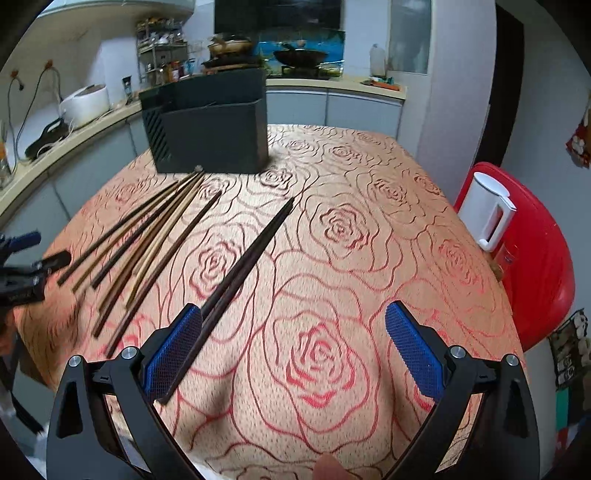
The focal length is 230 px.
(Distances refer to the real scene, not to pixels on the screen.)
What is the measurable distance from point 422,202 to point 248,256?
0.260 metres

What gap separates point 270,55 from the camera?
1.197 m

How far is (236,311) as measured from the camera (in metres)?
0.174

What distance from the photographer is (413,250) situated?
0.742 feet

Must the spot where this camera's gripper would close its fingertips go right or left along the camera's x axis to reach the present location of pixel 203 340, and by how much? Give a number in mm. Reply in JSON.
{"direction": "left", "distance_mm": 70}

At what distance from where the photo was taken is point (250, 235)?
23.9 cm

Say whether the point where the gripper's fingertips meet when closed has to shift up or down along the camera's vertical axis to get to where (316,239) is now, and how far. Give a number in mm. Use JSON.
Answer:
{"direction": "up", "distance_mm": 40}

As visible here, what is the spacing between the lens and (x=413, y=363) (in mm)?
75

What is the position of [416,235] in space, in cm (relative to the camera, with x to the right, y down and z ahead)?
(14.7, -0.8, 24.4)

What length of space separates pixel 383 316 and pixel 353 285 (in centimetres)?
4.0

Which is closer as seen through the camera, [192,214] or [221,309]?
[221,309]

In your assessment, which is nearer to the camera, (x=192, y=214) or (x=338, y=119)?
(x=192, y=214)

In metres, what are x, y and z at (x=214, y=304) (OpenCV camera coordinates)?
(-0.065, 0.051, 0.175)

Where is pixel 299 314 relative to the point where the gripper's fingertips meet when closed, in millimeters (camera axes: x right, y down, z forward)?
(3, 21, 44)

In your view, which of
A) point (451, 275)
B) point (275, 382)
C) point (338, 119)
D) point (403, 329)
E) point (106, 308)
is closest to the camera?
point (403, 329)

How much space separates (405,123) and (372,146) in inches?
26.67

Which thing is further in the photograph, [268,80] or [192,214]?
[268,80]

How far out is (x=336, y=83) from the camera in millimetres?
886

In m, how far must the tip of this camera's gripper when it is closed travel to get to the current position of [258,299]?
0.063

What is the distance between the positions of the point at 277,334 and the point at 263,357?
0.071 ft

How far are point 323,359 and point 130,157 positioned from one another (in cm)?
104.4

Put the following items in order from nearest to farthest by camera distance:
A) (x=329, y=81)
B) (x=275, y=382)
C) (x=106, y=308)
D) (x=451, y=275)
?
1. (x=275, y=382)
2. (x=106, y=308)
3. (x=451, y=275)
4. (x=329, y=81)

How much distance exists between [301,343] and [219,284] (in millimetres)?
86

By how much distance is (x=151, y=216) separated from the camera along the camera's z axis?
0.255m

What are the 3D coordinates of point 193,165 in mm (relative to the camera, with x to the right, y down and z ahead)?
(-168, -128, 340)

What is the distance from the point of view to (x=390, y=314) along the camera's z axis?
0.350ft

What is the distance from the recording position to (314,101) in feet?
3.168
